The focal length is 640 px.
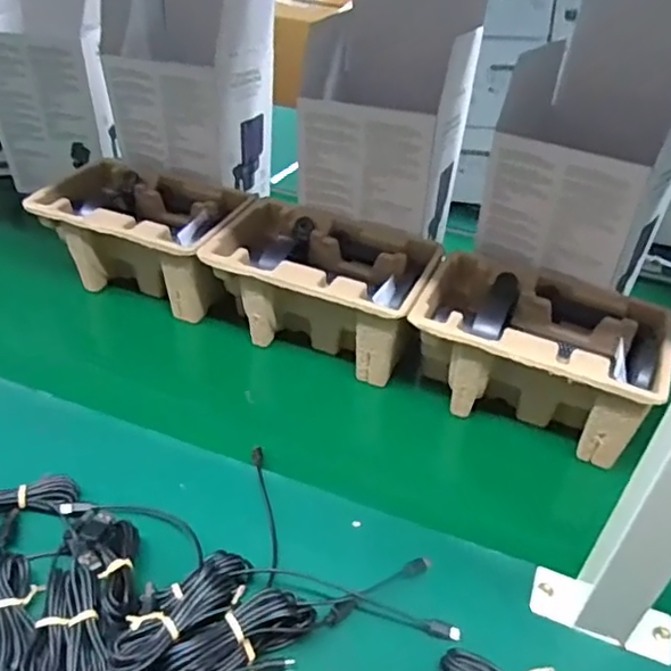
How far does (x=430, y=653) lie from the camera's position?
1.463 feet

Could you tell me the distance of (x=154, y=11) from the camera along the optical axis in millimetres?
805

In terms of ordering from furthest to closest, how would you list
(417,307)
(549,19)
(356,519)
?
1. (549,19)
2. (417,307)
3. (356,519)

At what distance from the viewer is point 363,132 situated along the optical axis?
0.68 m

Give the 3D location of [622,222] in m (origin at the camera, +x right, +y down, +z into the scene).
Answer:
(0.272, -0.107, 0.608)

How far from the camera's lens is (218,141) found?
0.77m

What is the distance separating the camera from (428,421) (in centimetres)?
66.8

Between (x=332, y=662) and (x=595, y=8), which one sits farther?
(x=595, y=8)

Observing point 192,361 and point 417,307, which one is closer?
point 417,307

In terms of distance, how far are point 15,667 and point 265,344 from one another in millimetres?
375

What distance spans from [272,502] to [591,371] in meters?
0.29

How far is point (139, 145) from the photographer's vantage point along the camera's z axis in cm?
79.9

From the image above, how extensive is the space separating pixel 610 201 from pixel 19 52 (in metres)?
0.74

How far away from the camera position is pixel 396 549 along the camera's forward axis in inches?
20.12

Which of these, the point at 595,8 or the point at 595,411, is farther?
the point at 595,8

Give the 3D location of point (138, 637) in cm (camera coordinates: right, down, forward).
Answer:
(-12.3, 18.8, 39.9)

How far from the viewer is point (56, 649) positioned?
0.42 metres

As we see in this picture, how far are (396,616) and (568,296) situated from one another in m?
0.35

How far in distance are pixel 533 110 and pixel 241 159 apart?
1.180 ft

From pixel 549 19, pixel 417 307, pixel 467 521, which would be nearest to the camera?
pixel 417 307

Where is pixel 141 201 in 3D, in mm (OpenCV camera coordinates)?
(-230, -159, 762)

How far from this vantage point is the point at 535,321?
2.084 feet

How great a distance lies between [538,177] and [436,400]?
0.808ft
